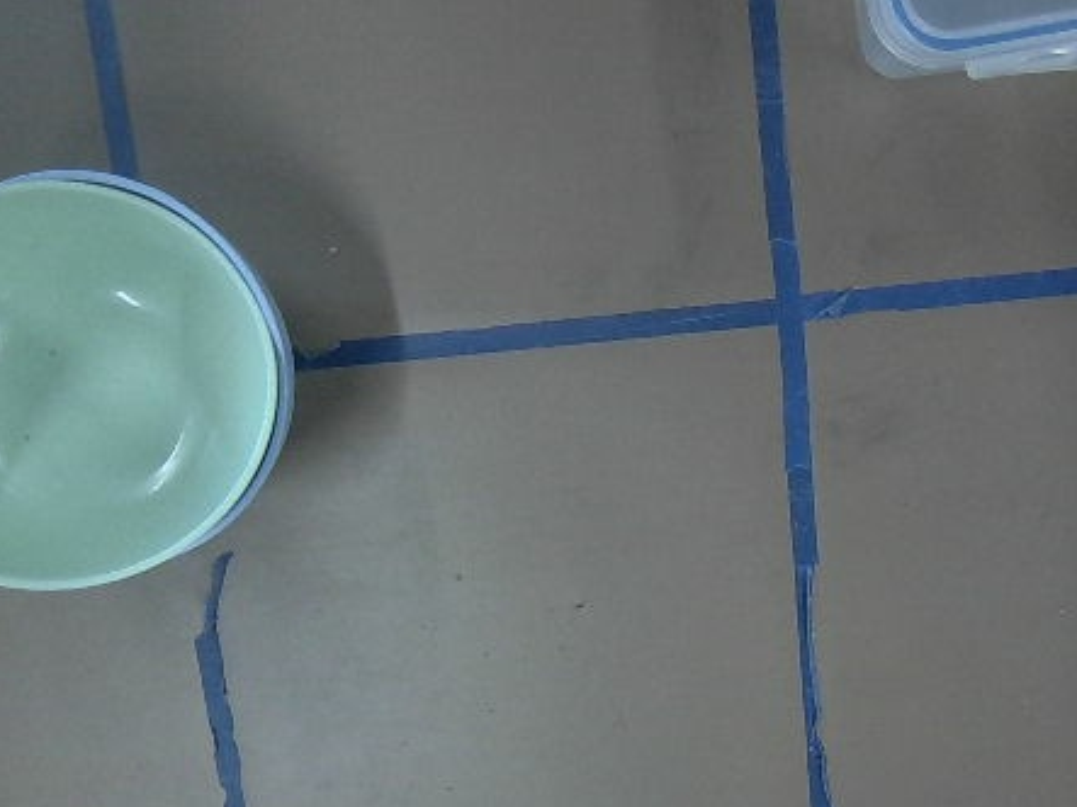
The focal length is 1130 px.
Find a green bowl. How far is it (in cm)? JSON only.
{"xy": [93, 346], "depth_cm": 42.6}
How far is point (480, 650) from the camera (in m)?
0.466
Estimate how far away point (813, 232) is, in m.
0.435
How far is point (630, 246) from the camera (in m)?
0.436
